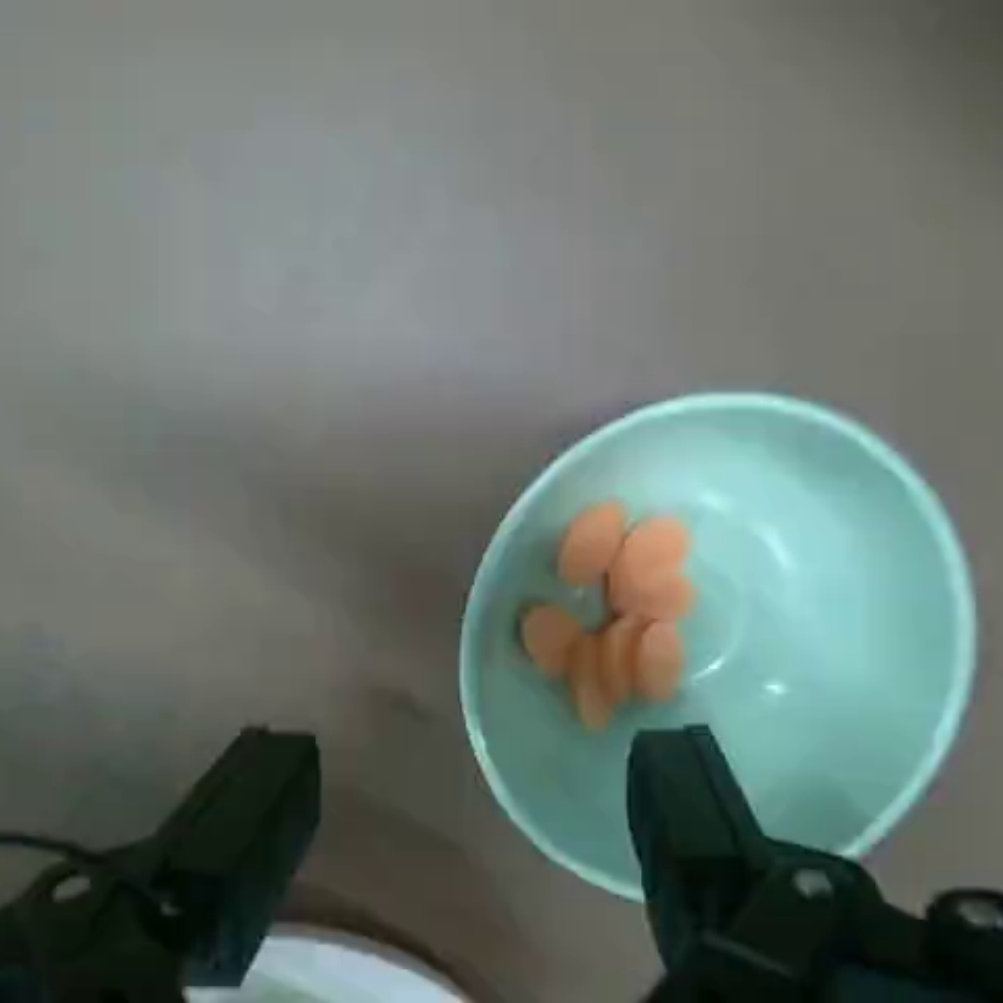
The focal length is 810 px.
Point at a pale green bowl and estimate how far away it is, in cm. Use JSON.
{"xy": [726, 625], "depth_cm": 23.2}
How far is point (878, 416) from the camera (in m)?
0.240
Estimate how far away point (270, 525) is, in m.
0.224
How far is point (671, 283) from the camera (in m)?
0.229
